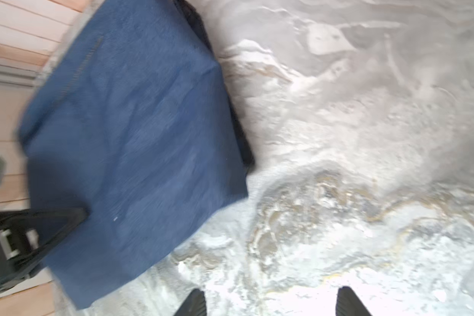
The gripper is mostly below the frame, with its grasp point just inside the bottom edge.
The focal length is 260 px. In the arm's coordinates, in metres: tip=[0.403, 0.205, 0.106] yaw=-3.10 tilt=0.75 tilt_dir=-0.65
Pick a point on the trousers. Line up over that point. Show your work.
Trousers: at (135, 137)
Spot straight below the gripper: (355, 237)
Gap right in the image ≈ -0.198 m
Gap up in the image ≈ 0.065 m
Image right, in the arm's axes = (cos(yaw), sin(yaw)) = (cos(-3.10), sin(-3.10)) = (-0.999, -0.042)
Image up, in the arm's axes = (-sin(yaw), cos(yaw)) = (0.042, -0.999)
Move = gap right × image right + gap up × image up = -0.198 × (-0.999, -0.042) + 0.065 × (0.042, -0.999) = (0.201, -0.057) m
New position = tip + move = (0.403, 0.205) + (0.201, -0.057) = (0.604, 0.148) m
Distance to move = √(0.201² + (-0.057)²) = 0.209 m
Lined up before the move (within 0.02 m)? 0.209 ≥ 0.02, so no
